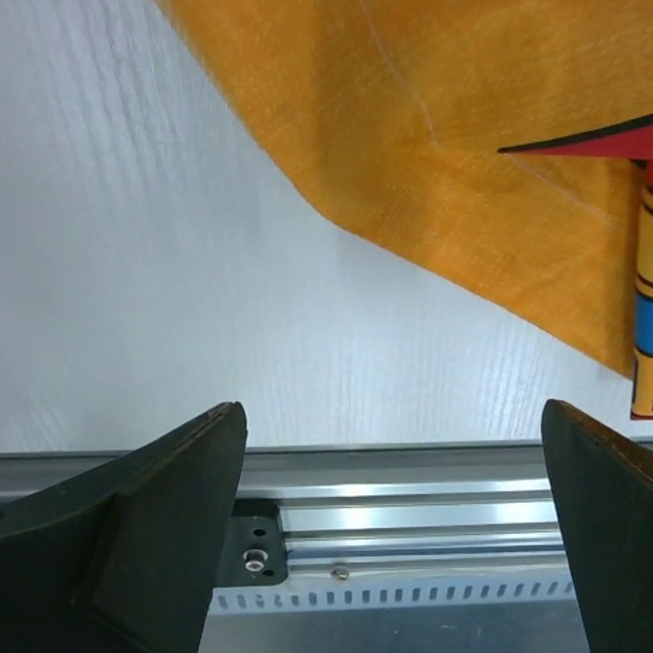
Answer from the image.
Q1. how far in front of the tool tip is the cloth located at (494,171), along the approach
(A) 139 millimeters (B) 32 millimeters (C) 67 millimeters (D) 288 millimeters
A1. (C)

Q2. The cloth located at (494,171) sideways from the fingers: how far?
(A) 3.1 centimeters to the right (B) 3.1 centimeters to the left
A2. (A)

